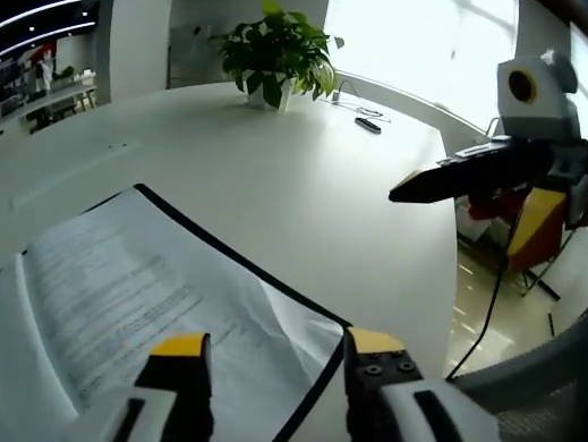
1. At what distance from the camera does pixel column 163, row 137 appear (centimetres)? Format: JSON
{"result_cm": 41.5}
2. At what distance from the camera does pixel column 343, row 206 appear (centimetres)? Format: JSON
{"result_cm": 32.0}
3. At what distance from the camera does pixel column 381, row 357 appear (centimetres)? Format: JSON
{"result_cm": 8.1}
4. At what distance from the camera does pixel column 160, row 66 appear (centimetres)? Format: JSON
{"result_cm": 206.0}
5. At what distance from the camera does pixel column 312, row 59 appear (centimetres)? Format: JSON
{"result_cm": 57.7}
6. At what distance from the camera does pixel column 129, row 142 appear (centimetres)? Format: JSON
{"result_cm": 38.5}
